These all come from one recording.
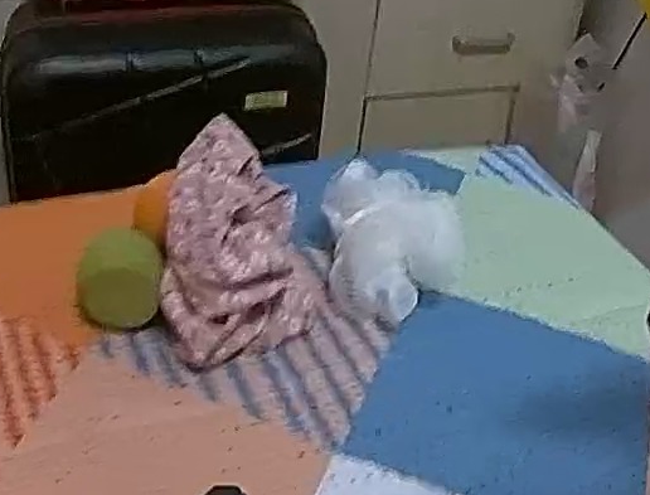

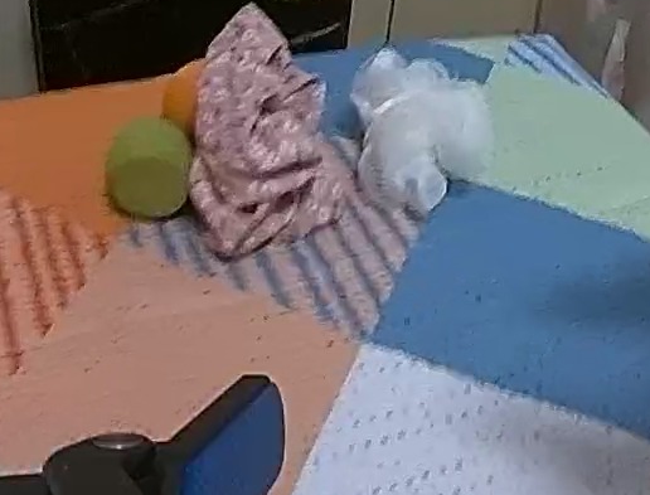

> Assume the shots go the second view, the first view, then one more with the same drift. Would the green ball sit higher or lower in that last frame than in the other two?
lower
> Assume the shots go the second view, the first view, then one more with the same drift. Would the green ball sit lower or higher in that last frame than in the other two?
lower
